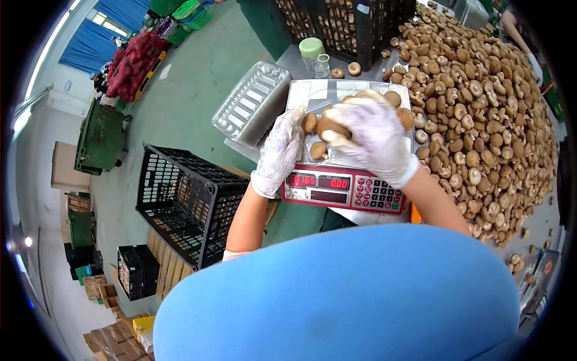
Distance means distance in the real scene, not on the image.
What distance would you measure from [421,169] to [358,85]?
9.88 inches

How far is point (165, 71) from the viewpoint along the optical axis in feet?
6.676

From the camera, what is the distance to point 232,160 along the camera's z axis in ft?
4.719

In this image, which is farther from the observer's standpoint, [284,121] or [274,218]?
[274,218]

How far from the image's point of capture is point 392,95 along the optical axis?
306mm

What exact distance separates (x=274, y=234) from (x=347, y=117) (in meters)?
1.201

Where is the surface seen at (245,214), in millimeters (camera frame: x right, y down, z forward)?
(-85, 62, 350)

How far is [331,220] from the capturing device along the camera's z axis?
1.793 ft

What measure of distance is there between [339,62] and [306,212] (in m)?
0.982

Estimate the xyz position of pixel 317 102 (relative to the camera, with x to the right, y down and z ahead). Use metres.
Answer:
(0.064, -0.184, 0.395)

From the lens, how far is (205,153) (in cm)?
154.6

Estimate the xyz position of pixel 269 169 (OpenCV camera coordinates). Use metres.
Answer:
(-0.035, -0.023, 0.326)

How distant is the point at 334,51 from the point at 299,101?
285mm

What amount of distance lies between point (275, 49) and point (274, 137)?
62.9cm

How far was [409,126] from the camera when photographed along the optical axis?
0.296 m

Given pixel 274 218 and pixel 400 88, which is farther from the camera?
pixel 274 218

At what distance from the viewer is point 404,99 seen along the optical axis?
330 mm

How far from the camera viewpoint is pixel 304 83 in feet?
1.335

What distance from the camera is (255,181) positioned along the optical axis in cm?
33.9

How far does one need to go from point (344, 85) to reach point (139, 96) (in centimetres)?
357.0
